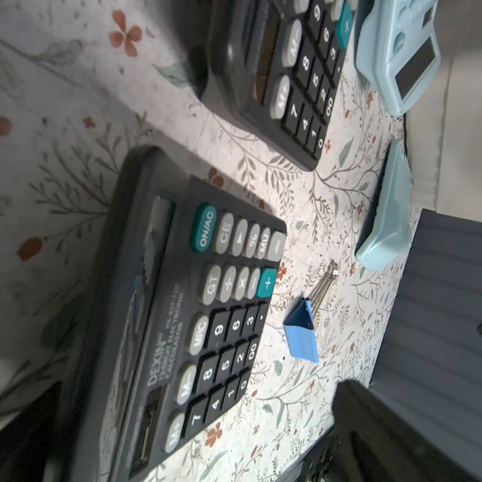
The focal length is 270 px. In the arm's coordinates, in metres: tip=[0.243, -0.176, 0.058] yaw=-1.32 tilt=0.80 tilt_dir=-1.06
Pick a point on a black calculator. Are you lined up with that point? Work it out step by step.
Black calculator: pixel (190, 248)
Spot straight below the gripper: (181, 375)
Error right in the picture ≈ 0.008 m
Error up in the picture ≈ 0.046 m
Picture right, in the arm's axes = (cos(yaw), sin(yaw)) = (cos(-1.32), sin(-1.32)) = (0.248, -0.969)
Picture up, in the arm's axes = (-sin(yaw), cos(yaw)) = (0.969, 0.248)
Move = error right · picture right + error up · picture up = 0.008 · (0.248, -0.969) + 0.046 · (0.969, 0.248) = (0.047, 0.004) m
Target = tip + move = (0.243, -0.176) + (0.047, 0.004) = (0.290, -0.172) m
Distance to move = √(0.047² + 0.004²) = 0.047 m
Lined up (within 0.02 m)? 0.047 ≥ 0.02, so no
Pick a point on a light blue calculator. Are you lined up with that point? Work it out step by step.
Light blue calculator: pixel (397, 54)
Spot straight below the gripper: (181, 375)
Error right in the picture ≈ 0.212 m
Error up in the picture ≈ 0.144 m
Picture right, in the arm's axes = (cos(yaw), sin(yaw)) = (cos(-1.32), sin(-1.32)) = (0.248, -0.969)
Picture up, in the arm's axes = (-sin(yaw), cos(yaw)) = (0.969, 0.248)
Move = error right · picture right + error up · picture up = 0.212 · (0.248, -0.969) + 0.144 · (0.969, 0.248) = (0.192, -0.170) m
Target = tip + move = (0.243, -0.176) + (0.192, -0.170) = (0.435, -0.346) m
Distance to move = √(0.192² + (-0.170)²) = 0.256 m
Lined up (within 0.02 m)? 0.256 ≥ 0.02, so no
